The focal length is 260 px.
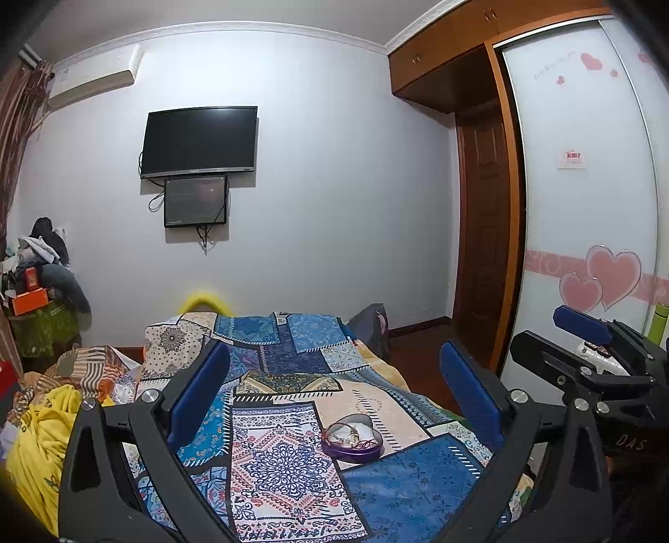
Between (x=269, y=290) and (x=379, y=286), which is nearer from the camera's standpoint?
(x=269, y=290)

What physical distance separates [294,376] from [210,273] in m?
1.146

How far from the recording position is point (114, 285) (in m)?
1.209

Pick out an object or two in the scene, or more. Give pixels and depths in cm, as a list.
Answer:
- mounted TV (200, 140): 123.7 cm
- purple heart-shaped jewelry box (353, 439): 36.6 cm
- patterned bedspread (293, 460): 33.5 cm

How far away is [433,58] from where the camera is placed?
1213mm

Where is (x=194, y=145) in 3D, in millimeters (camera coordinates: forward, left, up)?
(1231, 832, 729)

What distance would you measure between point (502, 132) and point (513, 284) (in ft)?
4.304

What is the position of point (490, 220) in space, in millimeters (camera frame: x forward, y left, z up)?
(1762, -1236, 389)

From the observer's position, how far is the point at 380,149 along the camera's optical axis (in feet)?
5.798

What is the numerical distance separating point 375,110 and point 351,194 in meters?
0.737

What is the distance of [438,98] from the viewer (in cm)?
167.6

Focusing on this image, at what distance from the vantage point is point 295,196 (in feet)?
5.245

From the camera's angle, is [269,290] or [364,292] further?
[364,292]

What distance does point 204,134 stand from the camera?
124.0 centimetres

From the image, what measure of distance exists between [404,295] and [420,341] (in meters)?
0.414

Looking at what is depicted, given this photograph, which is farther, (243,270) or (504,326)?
(243,270)

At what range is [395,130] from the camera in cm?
179.0

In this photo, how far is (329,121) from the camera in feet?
5.213
